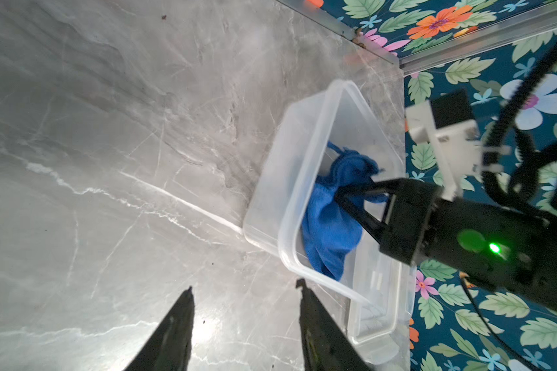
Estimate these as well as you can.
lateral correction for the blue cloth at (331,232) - right
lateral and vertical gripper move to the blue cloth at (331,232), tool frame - 89 millimeters to the right, 77 millimeters down
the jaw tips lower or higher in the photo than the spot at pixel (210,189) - lower
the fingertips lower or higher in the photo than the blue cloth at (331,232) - lower
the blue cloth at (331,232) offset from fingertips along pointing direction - 132 millimeters
